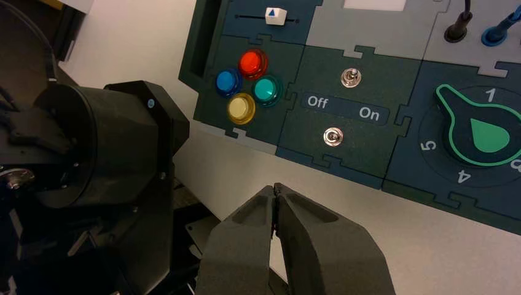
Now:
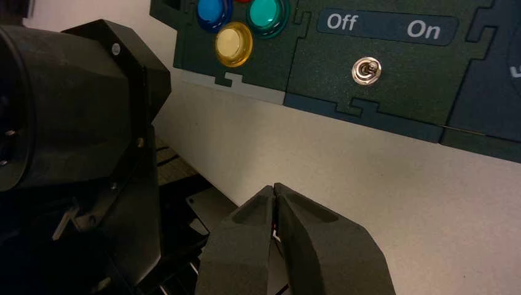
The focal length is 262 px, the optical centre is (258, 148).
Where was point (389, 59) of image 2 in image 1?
[348, 130]
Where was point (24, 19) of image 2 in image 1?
[60, 62]
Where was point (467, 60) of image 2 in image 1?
[396, 136]
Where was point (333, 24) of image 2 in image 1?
[311, 102]
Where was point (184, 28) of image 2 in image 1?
[205, 92]
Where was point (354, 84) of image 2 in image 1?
[325, 145]
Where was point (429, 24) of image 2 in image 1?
[372, 110]
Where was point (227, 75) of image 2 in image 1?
[235, 129]
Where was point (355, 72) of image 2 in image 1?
[325, 136]
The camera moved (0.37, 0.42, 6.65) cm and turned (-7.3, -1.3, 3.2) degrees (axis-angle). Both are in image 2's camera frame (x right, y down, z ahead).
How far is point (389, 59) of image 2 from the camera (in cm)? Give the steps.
Match in image 1: (348, 130)
Lens distortion: small
With the camera's turn undone = (348, 130) rotated by (7.3, 1.3, -3.2) degrees = (354, 90)
Disparity in x = 354 - 389 = -35 px
Pixels from centre = 354 - 258 = 96 px
Depth = (focal length * move right - pixels from centre * move ahead) / disparity = (262 * 0.37 - 96 * 6.65) / (-35) = (96.94 - 638.4) / (-35) = -541.46 / (-35) = 15.5 cm
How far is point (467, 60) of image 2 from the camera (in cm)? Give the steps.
Match in image 1: (396, 136)
Lens distortion: small
With the camera's turn undone = (396, 136) rotated by (7.3, 1.3, -3.2) degrees = (404, 94)
Disparity in x = 404 - 467 = -63 px
Pixels from centre = 404 - 258 = 146 px
Depth = (focal length * move right - pixels from centre * move ahead) / disparity = (262 * 0.37 - 146 * 6.65) / (-63) = (96.94 - 970.9) / (-63) = -873.96 / (-63) = 13.9 cm
